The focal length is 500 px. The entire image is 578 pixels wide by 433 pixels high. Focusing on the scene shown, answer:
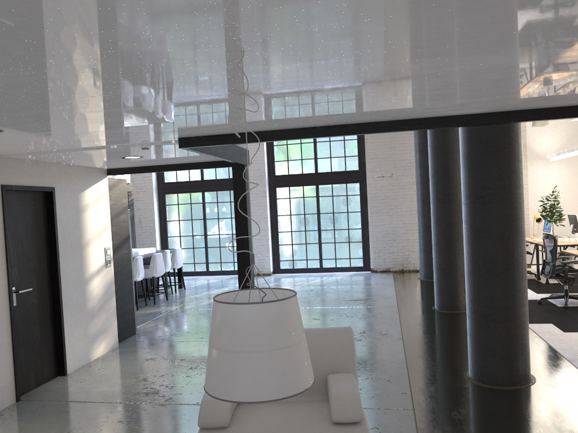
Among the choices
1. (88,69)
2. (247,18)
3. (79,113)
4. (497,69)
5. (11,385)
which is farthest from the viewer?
(11,385)

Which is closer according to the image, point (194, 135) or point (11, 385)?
point (194, 135)

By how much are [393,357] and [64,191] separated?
13.2 feet

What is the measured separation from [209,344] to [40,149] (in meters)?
3.21

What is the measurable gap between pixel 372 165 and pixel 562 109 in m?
8.48

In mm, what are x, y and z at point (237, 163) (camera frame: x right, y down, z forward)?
(-580, -685, 5617)

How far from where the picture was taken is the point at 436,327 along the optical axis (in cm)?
655

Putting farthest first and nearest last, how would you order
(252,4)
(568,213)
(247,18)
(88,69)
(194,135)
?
1. (568,213)
2. (194,135)
3. (88,69)
4. (247,18)
5. (252,4)

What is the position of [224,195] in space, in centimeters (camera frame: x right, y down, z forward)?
(-168, -75, 1303)

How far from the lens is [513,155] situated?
14.2 feet

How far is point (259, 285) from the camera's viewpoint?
1098 cm

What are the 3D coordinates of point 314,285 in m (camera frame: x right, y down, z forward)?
(0.55, 1.29, 10.65)

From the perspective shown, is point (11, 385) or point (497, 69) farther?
point (11, 385)

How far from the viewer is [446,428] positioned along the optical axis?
3.66m

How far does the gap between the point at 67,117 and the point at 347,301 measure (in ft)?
21.1

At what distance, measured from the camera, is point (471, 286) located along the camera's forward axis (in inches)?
179

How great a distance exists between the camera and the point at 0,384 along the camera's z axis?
4469mm

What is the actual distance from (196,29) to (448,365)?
4.40 m

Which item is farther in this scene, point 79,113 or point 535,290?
point 535,290

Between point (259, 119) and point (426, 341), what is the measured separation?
3.77m

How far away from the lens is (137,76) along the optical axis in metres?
2.21

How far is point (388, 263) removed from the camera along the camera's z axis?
12018mm

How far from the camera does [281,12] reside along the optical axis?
157 cm
